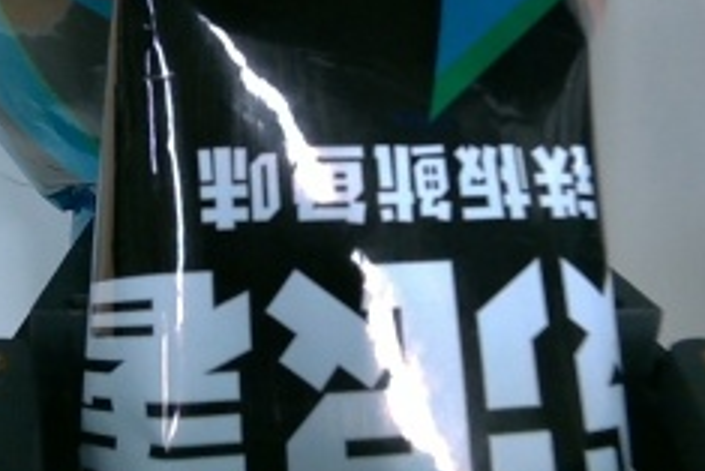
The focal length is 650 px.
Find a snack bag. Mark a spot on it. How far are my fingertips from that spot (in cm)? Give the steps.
Where the fingertips would meet: pixel (311, 241), depth ~ 11.2 cm
Snack bag: pixel (355, 391), depth ~ 6.1 cm
Ahead = object depth - fingertip depth = 6.1 - 11.2 = -5.1 cm
Right of the fingertips ~ 0.0 cm
Down from the fingertips ~ 1.1 cm
Distance = sqrt(ahead**2 + right**2 + down**2) = sqrt((-5.1)**2 + 0.0**2 + 1.1**2) = 5.2 cm
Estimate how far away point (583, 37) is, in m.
0.07
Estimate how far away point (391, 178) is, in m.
0.06
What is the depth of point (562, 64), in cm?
6.5
